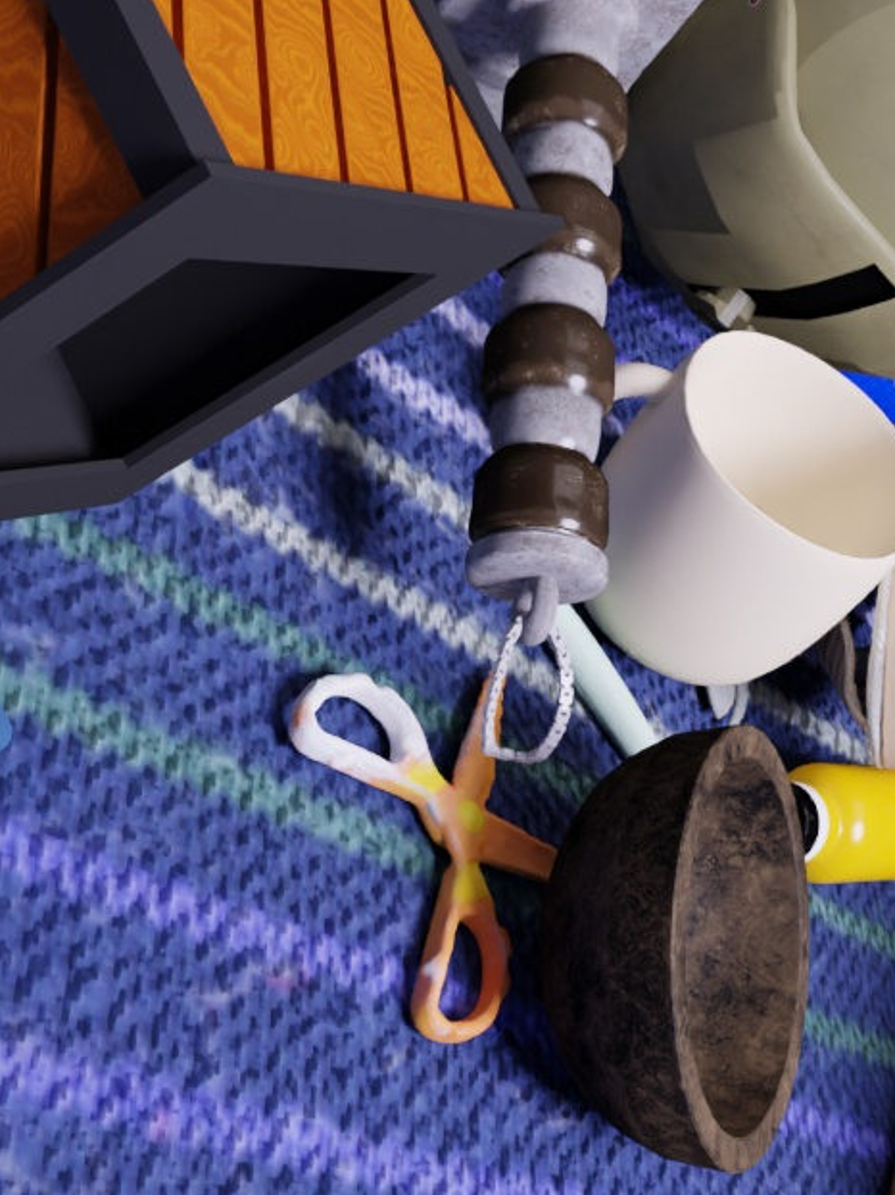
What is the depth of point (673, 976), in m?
0.473
